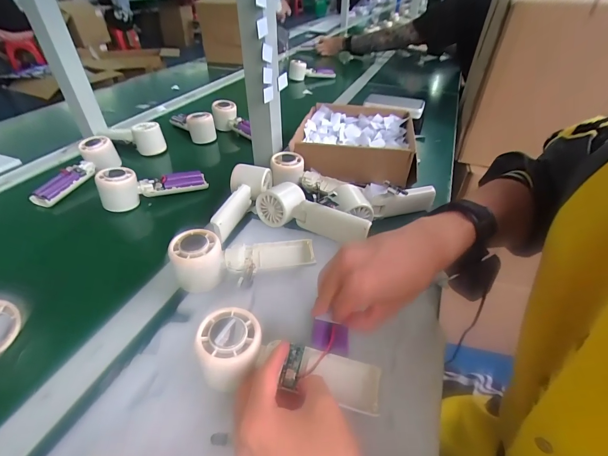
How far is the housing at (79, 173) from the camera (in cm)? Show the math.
Opposite edges: (28, 198), (115, 147)
Actual size ≈ 17.6 cm
Apparent size = √((115 - 28)² + (198 - 147)²) = 101 px
Focal length ≈ 320 px
Distance from the camera = focal length × actual size / apparent size = 320 × 17.6 / 101 = 55.8 cm
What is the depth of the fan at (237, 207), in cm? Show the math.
Opposite edges: (262, 166), (208, 229)
Actual size ≈ 12.4 cm
Apparent size = √((262 - 208)² + (229 - 166)²) = 83 px
Distance from the camera = focal length × actual size / apparent size = 320 × 12.4 / 83 = 47.8 cm
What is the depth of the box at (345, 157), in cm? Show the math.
Opposite edges: (290, 140), (416, 150)
Actual size ≈ 25.5 cm
Apparent size = √((416 - 290)² + (150 - 140)²) = 126 px
Distance from the camera = focal length × actual size / apparent size = 320 × 25.5 / 126 = 64.8 cm
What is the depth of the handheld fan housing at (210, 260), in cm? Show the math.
Opposite edges: (174, 274), (312, 241)
Actual size ≈ 16.7 cm
Apparent size = √((312 - 174)² + (274 - 241)²) = 142 px
Distance from the camera = focal length × actual size / apparent size = 320 × 16.7 / 142 = 37.6 cm
